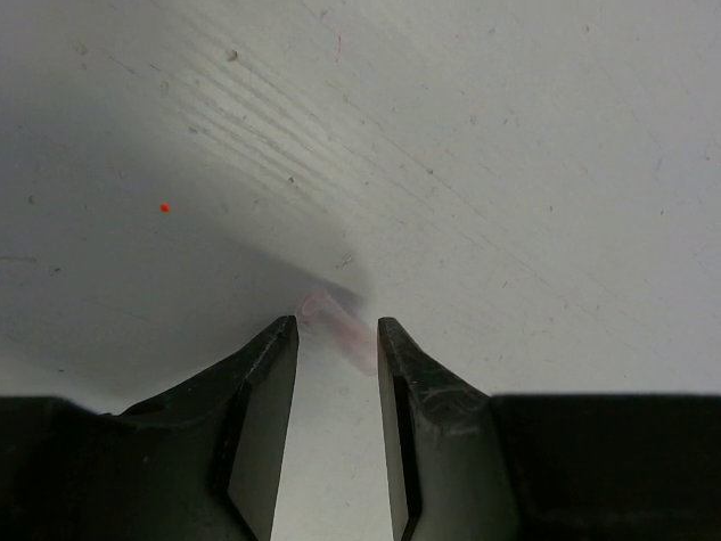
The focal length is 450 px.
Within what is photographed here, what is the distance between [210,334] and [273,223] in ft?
0.133

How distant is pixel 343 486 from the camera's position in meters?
0.193

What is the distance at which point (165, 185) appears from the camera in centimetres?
11.9

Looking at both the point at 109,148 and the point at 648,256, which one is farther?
the point at 648,256

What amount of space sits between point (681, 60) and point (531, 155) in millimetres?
84

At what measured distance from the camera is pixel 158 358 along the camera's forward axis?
0.136 meters

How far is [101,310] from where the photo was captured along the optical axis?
0.123 metres

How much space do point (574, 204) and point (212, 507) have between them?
0.181m

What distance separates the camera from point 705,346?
29.7cm

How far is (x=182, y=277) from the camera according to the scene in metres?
0.130

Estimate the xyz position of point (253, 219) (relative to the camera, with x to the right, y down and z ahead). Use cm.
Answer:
(-3.2, -1.5, 13.3)

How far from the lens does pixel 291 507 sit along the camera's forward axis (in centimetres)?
18.3

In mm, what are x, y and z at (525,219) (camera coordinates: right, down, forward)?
(67, -21, 183)

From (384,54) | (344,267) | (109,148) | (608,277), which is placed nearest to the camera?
(109,148)

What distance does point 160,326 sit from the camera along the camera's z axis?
0.434 ft

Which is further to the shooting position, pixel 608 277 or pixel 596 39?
pixel 608 277

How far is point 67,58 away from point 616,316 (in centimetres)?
25.5

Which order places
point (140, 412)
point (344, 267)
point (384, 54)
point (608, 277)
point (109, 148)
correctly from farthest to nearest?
1. point (608, 277)
2. point (344, 267)
3. point (384, 54)
4. point (109, 148)
5. point (140, 412)

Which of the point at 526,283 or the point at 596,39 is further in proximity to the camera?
the point at 526,283

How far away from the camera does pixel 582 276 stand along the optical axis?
0.212m

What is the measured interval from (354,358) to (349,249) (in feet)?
0.144

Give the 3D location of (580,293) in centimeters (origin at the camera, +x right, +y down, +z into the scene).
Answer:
(10.6, 1.1, 21.7)

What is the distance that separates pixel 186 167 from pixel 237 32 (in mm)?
37
